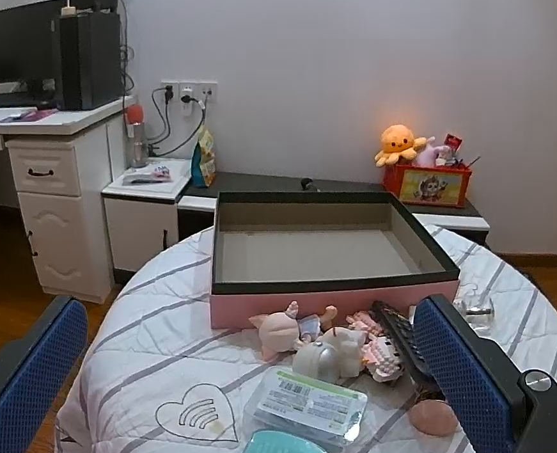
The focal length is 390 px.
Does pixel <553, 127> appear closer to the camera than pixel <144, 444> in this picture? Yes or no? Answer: no
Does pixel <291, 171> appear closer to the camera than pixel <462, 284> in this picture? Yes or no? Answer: no
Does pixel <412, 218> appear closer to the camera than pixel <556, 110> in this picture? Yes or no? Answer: yes
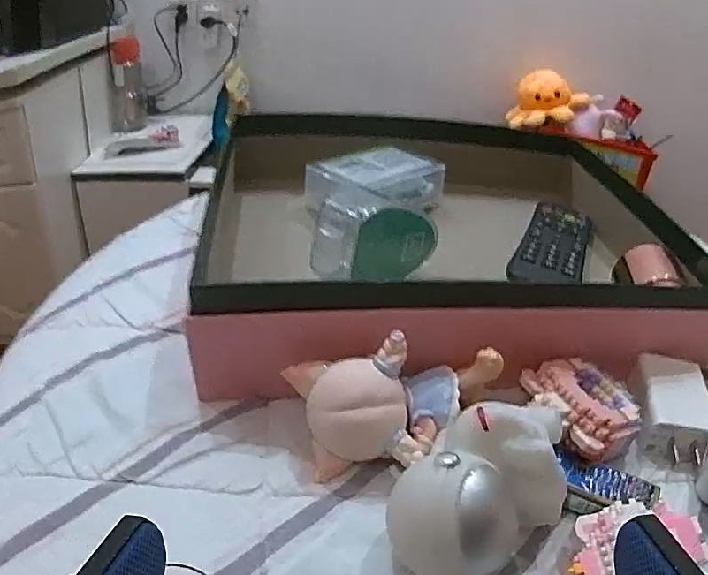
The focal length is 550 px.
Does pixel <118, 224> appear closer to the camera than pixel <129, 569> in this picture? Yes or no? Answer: no
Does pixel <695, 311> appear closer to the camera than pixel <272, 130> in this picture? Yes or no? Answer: yes
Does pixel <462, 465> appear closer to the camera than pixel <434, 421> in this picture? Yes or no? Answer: yes
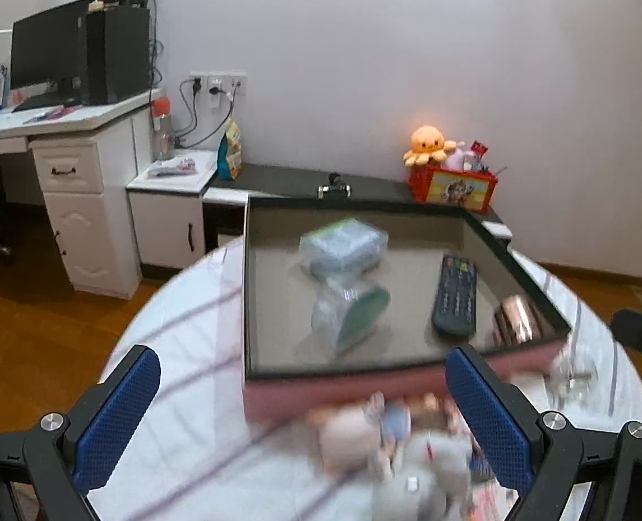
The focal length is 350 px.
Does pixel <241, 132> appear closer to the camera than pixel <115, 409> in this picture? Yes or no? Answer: no
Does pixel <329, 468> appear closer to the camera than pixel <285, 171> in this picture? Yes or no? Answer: yes
